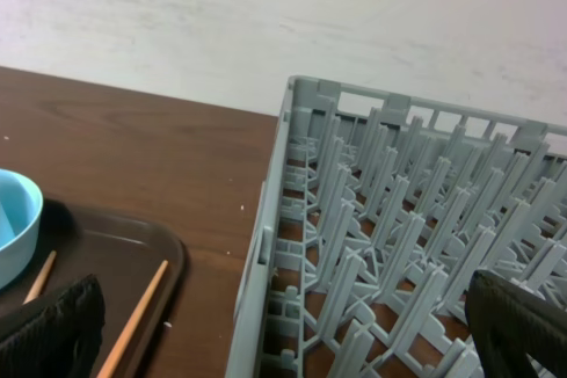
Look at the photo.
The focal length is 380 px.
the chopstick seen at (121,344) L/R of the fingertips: Left
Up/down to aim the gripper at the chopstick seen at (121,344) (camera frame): Down
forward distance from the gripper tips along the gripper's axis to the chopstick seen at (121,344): 0.100 m
